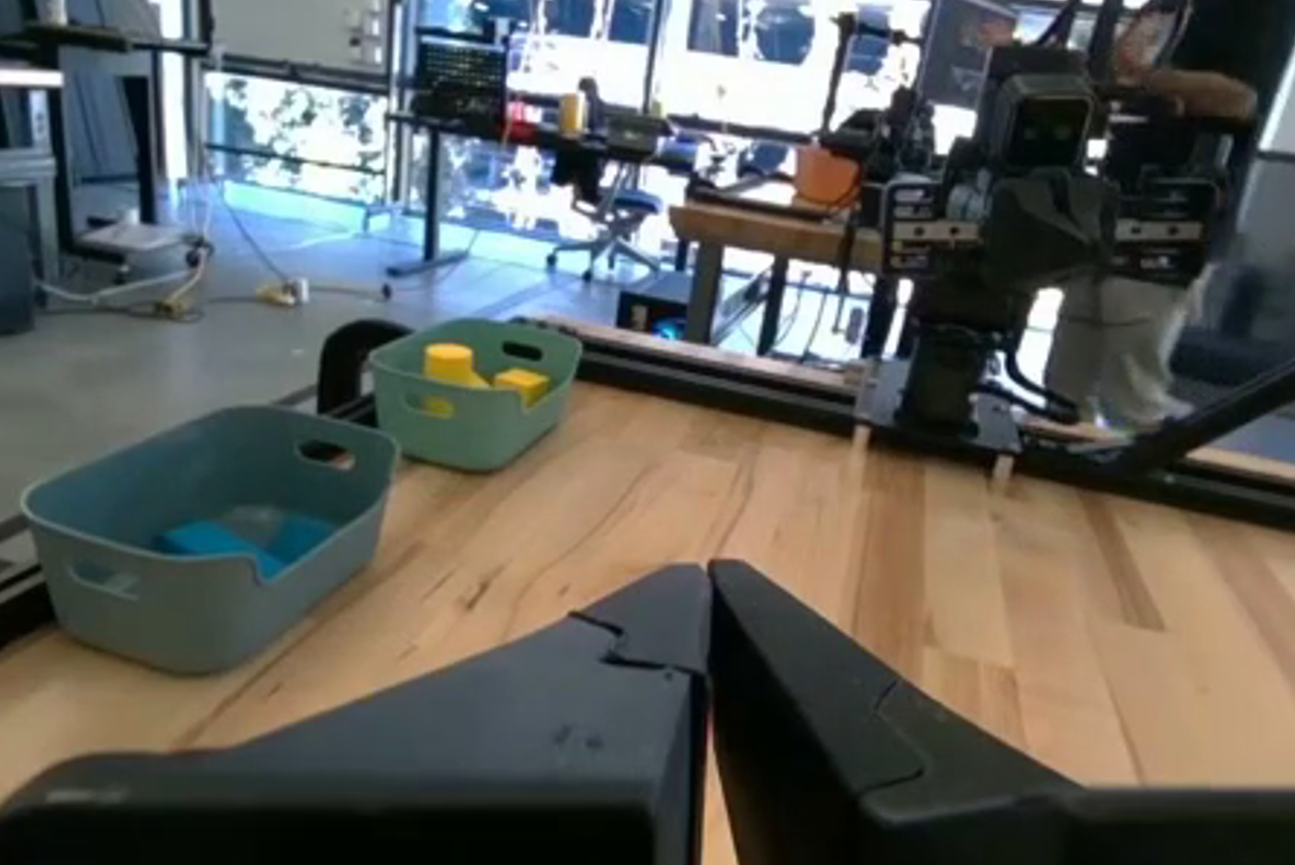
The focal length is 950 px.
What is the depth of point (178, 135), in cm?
454.0
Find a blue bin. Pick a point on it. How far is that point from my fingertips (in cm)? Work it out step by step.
Where the fingertips would meet: pixel (702, 606), depth ≈ 11.0 cm
Blue bin: pixel (176, 610), depth ≈ 35.3 cm
Ahead = object depth - fingertip depth = 35.3 - 11.0 = 24.3 cm
Right of the fingertips ≈ -17.5 cm
Down from the fingertips ≈ 4.4 cm
Total distance = √(ahead² + right² + down²) = √(24.3² + (-17.5)² + 4.4²) = 30.3 cm
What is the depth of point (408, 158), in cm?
483.5
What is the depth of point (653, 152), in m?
4.258
